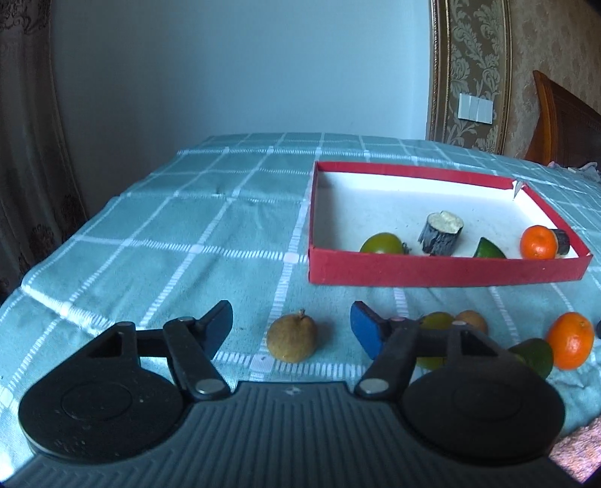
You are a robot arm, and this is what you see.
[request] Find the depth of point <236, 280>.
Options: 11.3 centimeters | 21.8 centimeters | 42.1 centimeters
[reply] 21.8 centimeters
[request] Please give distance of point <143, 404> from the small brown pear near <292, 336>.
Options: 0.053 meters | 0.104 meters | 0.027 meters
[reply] 0.104 meters
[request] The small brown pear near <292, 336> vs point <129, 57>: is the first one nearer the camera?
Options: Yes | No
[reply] Yes
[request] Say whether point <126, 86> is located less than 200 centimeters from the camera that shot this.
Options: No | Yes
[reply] Yes
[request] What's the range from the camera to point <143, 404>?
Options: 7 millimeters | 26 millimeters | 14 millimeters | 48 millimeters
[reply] 48 millimeters
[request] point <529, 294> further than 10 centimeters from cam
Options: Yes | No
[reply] Yes
